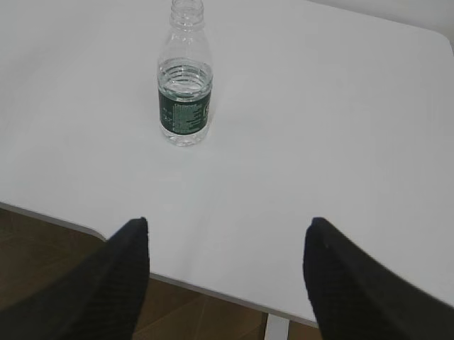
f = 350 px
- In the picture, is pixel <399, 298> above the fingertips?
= no
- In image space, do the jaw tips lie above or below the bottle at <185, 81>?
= below
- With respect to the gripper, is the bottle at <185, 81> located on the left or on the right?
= left
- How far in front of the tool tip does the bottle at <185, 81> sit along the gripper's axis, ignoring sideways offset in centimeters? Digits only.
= 26
